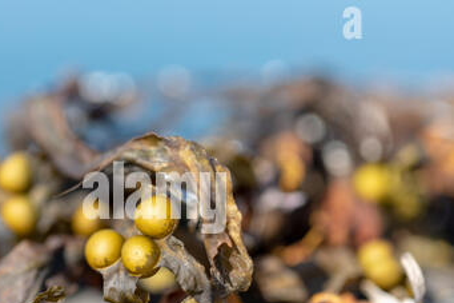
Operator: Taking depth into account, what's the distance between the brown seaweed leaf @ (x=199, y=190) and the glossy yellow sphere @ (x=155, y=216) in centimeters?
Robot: 1.0cm.
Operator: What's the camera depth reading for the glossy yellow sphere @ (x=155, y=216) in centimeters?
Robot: 19.6cm.
